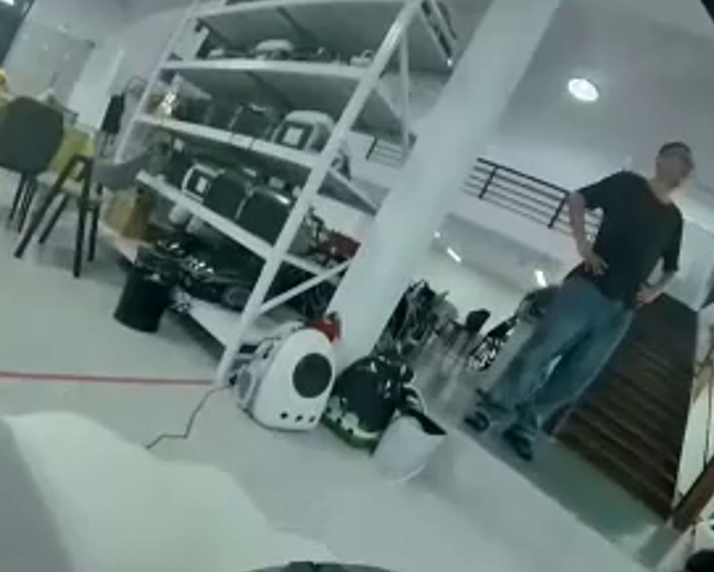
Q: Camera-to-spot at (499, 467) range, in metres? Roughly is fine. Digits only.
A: 1.5
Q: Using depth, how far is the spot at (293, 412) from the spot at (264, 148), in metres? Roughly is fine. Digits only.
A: 1.1
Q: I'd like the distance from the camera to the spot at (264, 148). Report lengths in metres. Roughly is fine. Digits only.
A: 1.7
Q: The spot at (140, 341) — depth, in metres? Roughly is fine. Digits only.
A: 1.5
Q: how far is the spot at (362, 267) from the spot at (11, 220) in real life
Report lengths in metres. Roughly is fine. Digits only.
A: 2.4
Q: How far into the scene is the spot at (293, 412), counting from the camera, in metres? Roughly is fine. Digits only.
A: 1.4
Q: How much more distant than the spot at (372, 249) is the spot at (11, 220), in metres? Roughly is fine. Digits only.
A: 0.3
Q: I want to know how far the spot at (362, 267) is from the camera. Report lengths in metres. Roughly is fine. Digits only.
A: 1.9
